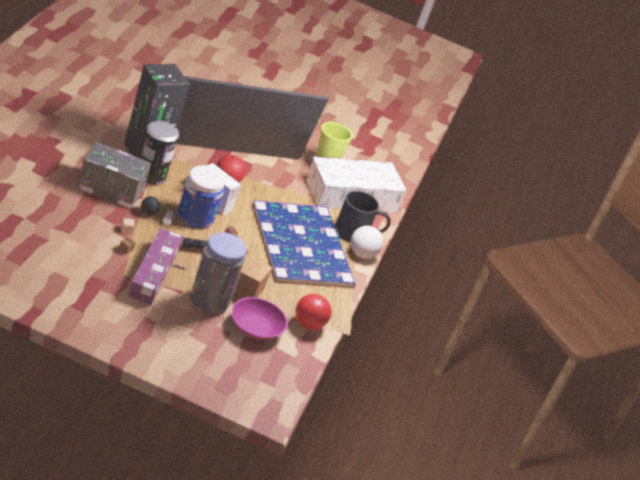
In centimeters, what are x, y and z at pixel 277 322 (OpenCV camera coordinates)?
(-8.0, 15.6, 251.4)

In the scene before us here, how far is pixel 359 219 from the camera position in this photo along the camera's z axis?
9.065 feet

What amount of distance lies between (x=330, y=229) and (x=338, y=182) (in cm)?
11.6

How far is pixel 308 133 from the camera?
9.580 feet

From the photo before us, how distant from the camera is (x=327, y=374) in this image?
12.514ft

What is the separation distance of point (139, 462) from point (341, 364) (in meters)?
0.755

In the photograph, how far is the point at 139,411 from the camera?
3487 mm

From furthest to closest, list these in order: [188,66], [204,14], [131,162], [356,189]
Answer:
1. [204,14]
2. [188,66]
3. [356,189]
4. [131,162]

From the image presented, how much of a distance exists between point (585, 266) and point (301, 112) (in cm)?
127.1

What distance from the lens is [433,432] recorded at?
375.6cm

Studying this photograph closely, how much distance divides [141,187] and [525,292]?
1320 mm

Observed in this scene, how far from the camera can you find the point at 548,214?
4837 mm

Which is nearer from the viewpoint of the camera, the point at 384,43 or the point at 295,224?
the point at 295,224

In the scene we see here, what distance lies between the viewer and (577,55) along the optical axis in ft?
19.524

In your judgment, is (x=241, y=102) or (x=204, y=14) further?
(x=204, y=14)

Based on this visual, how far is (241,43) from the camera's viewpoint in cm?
332.3

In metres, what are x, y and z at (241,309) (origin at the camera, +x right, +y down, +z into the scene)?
(-0.148, 0.131, 2.510)
